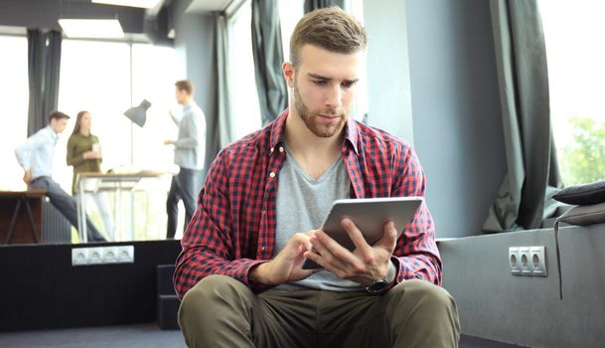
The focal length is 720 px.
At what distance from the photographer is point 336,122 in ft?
4.77

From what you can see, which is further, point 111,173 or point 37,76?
point 37,76

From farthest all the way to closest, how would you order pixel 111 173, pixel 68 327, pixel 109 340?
1. pixel 111 173
2. pixel 68 327
3. pixel 109 340

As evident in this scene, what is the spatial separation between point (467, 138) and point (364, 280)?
1983 mm

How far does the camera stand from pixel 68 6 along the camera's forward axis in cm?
718

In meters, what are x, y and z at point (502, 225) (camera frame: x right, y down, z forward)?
(0.82, 0.21, 2.94)

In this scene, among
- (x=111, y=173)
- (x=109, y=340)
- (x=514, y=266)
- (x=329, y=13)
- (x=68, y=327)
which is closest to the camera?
(x=329, y=13)

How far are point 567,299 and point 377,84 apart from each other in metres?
1.52

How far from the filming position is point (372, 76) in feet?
11.4

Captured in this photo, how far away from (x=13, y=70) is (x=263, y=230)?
664 cm

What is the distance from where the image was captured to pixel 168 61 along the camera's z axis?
24.8ft

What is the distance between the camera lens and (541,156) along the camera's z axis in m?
2.73

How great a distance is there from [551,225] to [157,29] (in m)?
5.88

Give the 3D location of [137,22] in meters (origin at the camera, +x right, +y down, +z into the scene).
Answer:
(-1.73, -1.59, 7.54)

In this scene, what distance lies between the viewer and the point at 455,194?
310 cm

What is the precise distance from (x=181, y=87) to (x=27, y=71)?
101 inches

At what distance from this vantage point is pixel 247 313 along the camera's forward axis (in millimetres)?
1269

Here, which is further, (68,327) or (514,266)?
(68,327)

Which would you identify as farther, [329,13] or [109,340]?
[109,340]

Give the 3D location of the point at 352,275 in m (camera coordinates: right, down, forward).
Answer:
(0.09, 0.18, 1.24)

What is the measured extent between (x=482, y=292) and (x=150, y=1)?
5.50 meters

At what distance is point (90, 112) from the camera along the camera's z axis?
6.68 meters

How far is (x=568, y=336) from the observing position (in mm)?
2199
